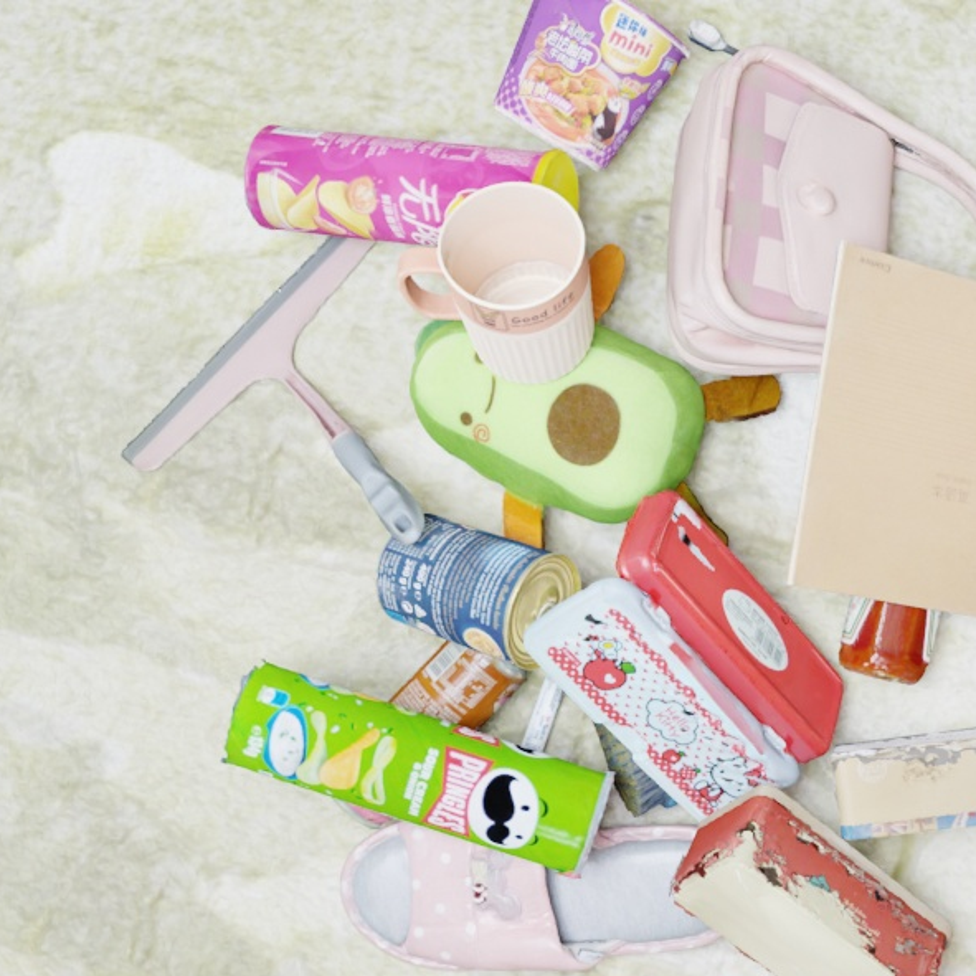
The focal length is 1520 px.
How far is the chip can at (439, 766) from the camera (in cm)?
95.0
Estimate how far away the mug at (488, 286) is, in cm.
91.1
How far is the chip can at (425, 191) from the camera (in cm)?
99.1
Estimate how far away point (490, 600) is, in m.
0.923
